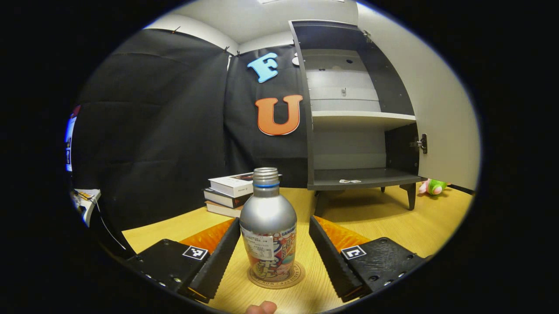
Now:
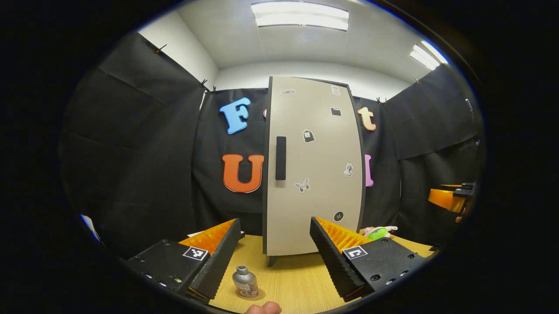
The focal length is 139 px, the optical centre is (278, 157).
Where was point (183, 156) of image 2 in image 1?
[213, 108]
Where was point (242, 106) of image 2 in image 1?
[269, 59]
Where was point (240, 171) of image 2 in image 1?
[276, 113]
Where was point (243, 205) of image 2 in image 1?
[282, 150]
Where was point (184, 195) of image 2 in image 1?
[216, 147]
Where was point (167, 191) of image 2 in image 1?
[196, 143]
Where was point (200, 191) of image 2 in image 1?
[233, 142]
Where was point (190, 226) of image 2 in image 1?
hidden
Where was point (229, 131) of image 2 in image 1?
[260, 80]
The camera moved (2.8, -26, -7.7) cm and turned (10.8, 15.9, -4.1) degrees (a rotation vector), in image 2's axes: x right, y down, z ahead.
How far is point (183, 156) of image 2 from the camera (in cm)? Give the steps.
Same point in image 1: (213, 108)
Lens distortion: too large to triangulate
Depth ≈ 80.7 cm
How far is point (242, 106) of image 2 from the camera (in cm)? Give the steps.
Same point in image 1: (269, 59)
Lens distortion: too large to triangulate
Depth ≈ 104.8 cm
